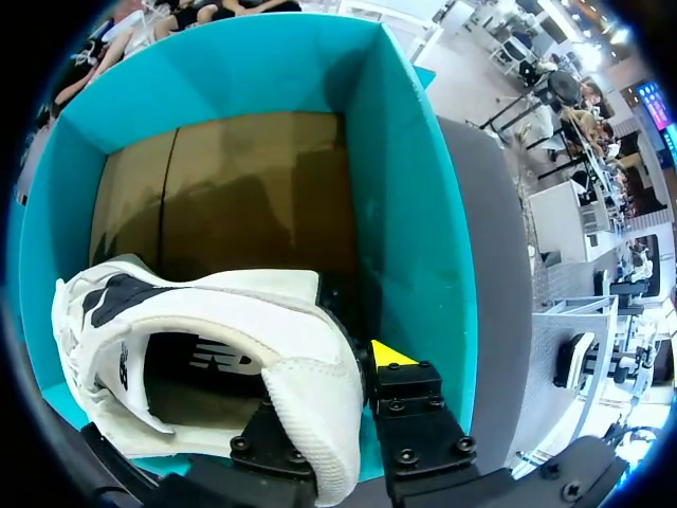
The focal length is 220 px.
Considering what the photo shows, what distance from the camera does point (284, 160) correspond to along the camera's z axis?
20.5 centimetres

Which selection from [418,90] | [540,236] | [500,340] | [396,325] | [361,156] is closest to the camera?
[418,90]

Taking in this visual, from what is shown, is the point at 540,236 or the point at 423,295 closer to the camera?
the point at 423,295

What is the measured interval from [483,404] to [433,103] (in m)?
1.835

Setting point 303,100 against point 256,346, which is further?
point 303,100

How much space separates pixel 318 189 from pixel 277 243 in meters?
0.067

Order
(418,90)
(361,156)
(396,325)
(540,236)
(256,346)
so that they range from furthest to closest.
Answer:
(540,236) > (361,156) > (396,325) > (418,90) > (256,346)

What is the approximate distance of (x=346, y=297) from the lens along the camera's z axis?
0.685ft

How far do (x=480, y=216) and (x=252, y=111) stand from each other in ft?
1.075

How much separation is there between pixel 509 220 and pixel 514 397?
1.066 feet

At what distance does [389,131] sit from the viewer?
132mm

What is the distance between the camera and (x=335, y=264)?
21.0 centimetres

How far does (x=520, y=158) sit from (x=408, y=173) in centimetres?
245.7

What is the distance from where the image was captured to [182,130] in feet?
0.564

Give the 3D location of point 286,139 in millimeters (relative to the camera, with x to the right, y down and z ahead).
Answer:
(-73, -131, 207)

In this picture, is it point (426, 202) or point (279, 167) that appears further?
point (279, 167)

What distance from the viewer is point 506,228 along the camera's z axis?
29.4 centimetres

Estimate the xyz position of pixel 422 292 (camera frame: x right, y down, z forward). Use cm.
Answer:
(3.8, 1.8, 11.8)

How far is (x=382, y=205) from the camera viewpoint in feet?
0.516

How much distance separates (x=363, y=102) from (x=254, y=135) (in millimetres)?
121

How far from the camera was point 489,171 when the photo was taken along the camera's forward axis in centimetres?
30.0

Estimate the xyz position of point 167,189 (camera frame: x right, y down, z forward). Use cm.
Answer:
(-19.9, -7.5, 16.7)

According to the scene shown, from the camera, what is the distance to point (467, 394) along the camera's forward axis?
8.2 cm
